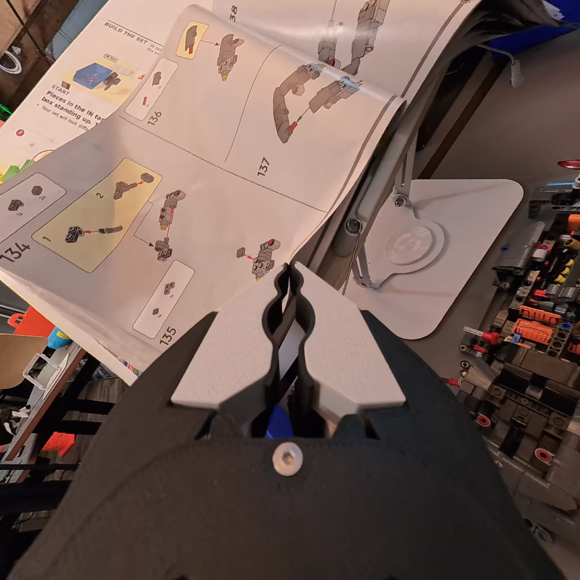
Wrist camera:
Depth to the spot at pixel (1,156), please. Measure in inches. Looks like 7.6 in.
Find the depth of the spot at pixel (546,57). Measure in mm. 333 mm or so.
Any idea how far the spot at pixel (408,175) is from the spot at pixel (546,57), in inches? That's roughly 10.2 in.
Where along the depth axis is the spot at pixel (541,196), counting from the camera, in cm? It's roughly 23.2 cm from the lens.
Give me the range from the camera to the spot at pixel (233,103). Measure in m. Close to 0.162 m.
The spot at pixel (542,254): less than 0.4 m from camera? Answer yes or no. Yes.
